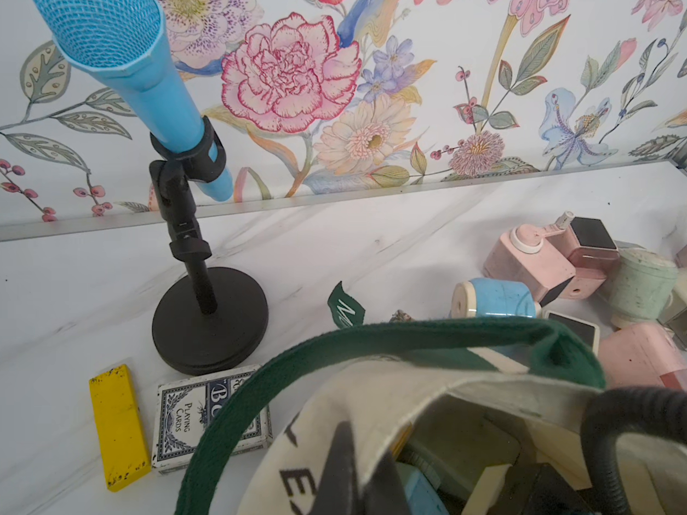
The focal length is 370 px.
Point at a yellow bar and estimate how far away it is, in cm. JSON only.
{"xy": [124, 450], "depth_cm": 29.4}
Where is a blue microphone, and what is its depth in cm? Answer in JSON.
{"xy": [102, 14], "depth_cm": 15.5}
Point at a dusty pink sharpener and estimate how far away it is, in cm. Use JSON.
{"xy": [526, 261], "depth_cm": 39.3}
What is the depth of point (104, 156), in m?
0.42
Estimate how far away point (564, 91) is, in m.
0.53
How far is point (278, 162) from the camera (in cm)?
48.4
